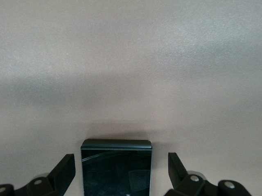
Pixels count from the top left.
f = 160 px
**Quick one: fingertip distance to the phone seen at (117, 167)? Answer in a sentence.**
The gap between the jaw tips and the phone seen at (117, 167) is about 0.012 m.

